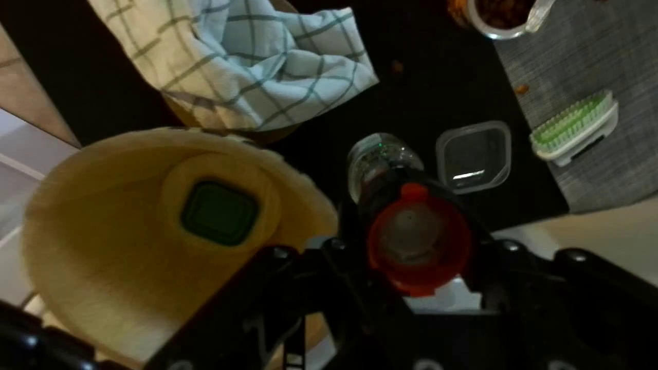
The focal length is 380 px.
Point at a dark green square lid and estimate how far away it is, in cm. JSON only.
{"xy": [220, 209], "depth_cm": 49.1}
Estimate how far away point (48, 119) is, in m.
0.442
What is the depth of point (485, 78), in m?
0.450
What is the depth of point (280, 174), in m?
0.327
